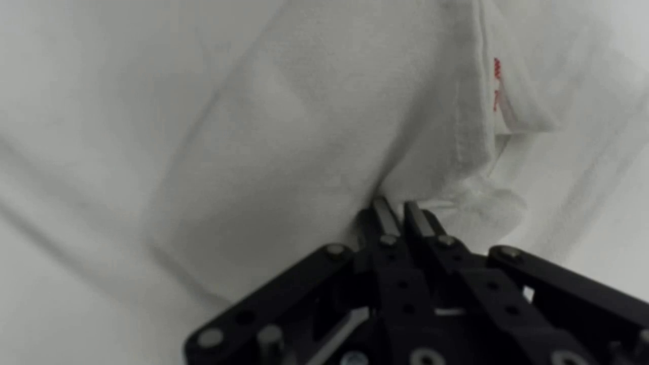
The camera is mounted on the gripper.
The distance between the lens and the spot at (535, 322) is 8.6 cm.
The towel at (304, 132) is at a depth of 16.0 cm.
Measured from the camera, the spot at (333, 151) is 16.4 cm away.
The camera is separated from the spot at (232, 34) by 14.4 cm.
